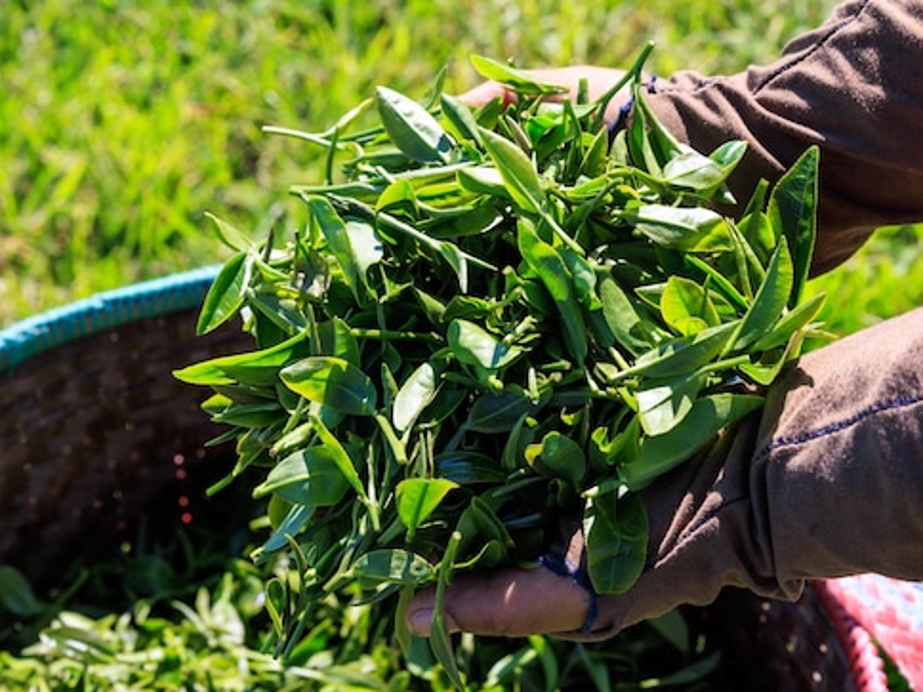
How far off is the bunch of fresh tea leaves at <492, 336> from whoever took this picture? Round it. Depth: 30 in.
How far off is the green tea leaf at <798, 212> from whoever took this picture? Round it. Depth: 31 in.
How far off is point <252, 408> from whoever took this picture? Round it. Depth: 32 in.
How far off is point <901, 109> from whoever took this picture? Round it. Depth: 32 in.
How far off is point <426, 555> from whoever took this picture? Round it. Depth: 30 in.
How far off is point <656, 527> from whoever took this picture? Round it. Depth: 30 in.
